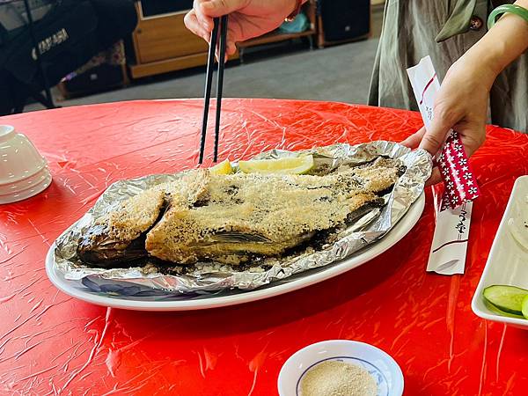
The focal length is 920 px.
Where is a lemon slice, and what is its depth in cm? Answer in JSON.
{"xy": [278, 165], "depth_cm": 99.5}
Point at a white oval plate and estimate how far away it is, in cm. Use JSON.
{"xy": [238, 297], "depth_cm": 80.2}
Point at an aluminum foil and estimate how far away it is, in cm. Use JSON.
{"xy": [265, 267], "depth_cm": 84.0}
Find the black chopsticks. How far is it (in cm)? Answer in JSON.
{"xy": [209, 78], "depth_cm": 104.3}
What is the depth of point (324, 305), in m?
0.828
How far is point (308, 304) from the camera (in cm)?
83.1
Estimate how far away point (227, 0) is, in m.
1.062
